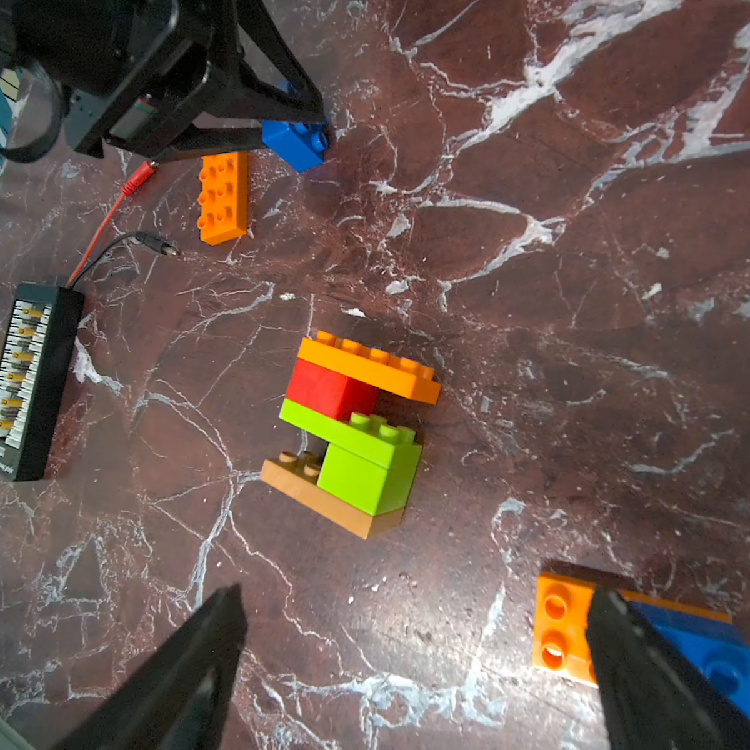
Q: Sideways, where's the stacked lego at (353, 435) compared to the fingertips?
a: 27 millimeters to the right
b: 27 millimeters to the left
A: b
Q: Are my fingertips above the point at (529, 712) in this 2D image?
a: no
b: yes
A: b
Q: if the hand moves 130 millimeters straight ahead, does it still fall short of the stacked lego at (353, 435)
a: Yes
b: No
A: b
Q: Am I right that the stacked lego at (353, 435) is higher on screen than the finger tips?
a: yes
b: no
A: a
